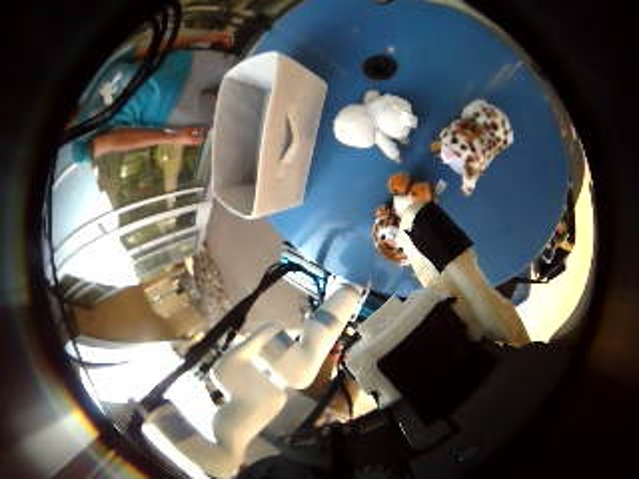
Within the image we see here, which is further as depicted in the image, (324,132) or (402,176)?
(324,132)

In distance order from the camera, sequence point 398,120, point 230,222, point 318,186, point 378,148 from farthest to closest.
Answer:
point 230,222 > point 318,186 > point 378,148 > point 398,120

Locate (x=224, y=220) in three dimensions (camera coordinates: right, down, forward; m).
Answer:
(-1.742, -0.273, 2.532)

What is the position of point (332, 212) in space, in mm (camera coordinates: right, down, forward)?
(33, -57, 381)

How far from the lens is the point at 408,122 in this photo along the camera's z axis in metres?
0.182

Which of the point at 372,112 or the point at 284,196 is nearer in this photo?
the point at 372,112

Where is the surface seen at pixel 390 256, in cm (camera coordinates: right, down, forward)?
(13.9, 4.1, 28.2)

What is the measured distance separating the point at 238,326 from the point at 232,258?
9.850 ft

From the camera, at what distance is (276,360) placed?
0.911ft

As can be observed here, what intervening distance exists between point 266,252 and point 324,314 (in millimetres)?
1818

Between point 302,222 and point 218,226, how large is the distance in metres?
3.100

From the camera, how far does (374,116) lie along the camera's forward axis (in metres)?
0.198

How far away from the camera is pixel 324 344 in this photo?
0.329 meters

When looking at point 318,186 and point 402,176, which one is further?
point 318,186

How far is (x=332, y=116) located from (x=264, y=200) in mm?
243

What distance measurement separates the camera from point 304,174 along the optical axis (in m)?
0.368

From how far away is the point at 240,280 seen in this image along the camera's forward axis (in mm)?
2969

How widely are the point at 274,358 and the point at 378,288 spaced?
1.025 feet

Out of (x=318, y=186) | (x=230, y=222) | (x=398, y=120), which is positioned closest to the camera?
(x=398, y=120)

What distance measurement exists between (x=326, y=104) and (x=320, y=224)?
11.94 inches

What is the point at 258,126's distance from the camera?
395mm

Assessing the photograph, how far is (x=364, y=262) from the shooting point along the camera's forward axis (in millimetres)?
380

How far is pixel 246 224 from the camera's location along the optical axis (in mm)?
2126
